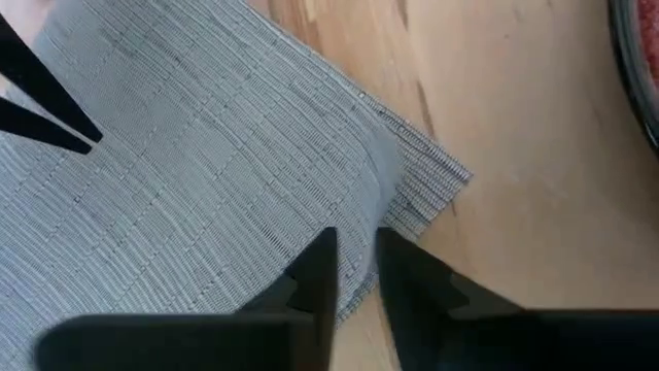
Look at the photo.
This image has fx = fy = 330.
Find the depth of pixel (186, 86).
6.6in
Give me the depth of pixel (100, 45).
7.5in
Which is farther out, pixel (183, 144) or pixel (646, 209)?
pixel (183, 144)
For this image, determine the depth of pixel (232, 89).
6.1in
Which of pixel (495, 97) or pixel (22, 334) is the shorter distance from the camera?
pixel (495, 97)
